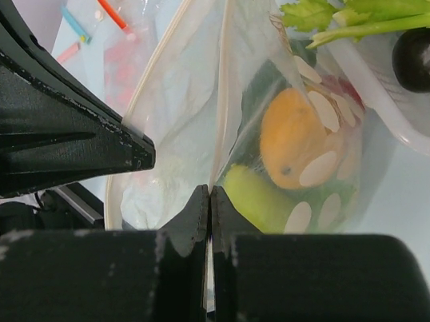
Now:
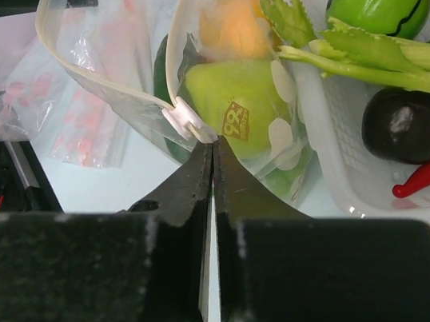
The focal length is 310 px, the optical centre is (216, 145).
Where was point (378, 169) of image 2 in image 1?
[418, 101]
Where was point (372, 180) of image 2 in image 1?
[416, 113]
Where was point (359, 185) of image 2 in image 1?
[415, 128]
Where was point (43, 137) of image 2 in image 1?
hidden
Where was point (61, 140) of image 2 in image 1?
hidden
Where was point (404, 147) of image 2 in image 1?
out of view
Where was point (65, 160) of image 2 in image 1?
hidden
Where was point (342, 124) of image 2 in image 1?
[380, 75]
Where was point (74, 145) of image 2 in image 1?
hidden
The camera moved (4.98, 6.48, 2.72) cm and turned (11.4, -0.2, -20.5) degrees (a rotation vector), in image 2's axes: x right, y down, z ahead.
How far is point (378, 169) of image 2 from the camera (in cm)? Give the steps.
Match in image 1: (418, 101)
Lens distortion: small
With the camera's turn undone = (418, 101) rotated by (-11.4, 0.2, 20.5) degrees = (414, 237)
Parallax in y = 237 - 169 = 68 px
Pixels from centre = 237 - 145 = 92 px
Depth = (focal length * move down - pixels from centre * move ahead) / parallax = (310 * 6.48 - 92 * 2.72) / 68 = (2008.8 - 250.24) / 68 = 1758.56 / 68 = 25.9 cm
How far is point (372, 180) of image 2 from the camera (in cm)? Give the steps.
Match in image 1: (416, 113)
Lens distortion: small
With the camera's turn undone = (416, 113) rotated by (-11.4, 0.2, 20.5) degrees = (409, 248)
Parallax in y = 248 - 180 = 68 px
Pixels from centre = 248 - 145 = 103 px
Depth = (focal length * move down - pixels from centre * move ahead) / parallax = (310 * 6.48 - 103 * 2.72) / 68 = (2008.8 - 280.16) / 68 = 1728.64 / 68 = 25.4 cm
